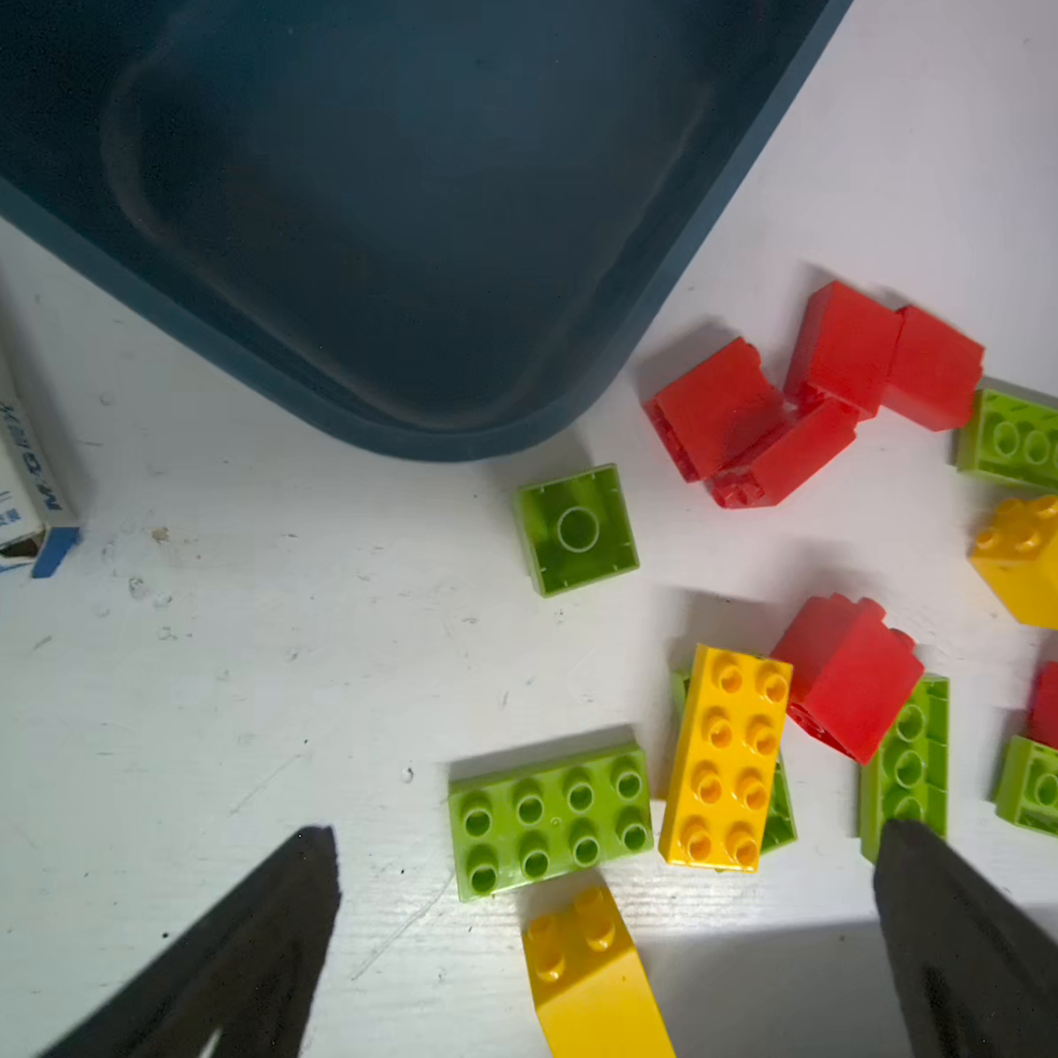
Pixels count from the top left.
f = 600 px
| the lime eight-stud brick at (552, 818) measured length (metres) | 0.063 |
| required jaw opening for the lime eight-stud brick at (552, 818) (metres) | 0.035 |
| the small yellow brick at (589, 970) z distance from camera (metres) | 0.173 |
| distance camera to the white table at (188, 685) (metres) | 0.173 |
